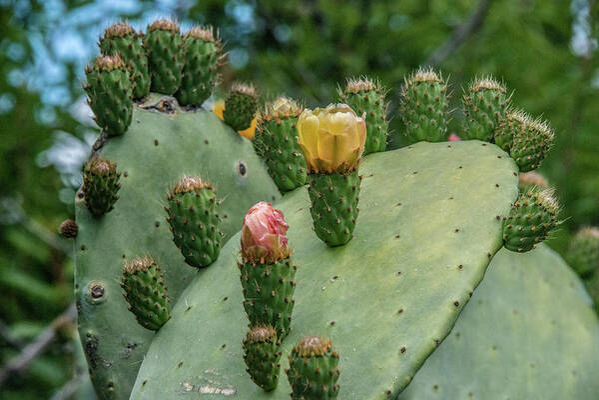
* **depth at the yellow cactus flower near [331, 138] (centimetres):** 68.4
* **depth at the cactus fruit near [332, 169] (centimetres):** 69.7
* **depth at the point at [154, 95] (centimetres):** 85.9
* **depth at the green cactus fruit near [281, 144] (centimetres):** 81.1
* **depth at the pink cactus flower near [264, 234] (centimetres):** 66.3
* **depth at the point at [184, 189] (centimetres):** 74.0
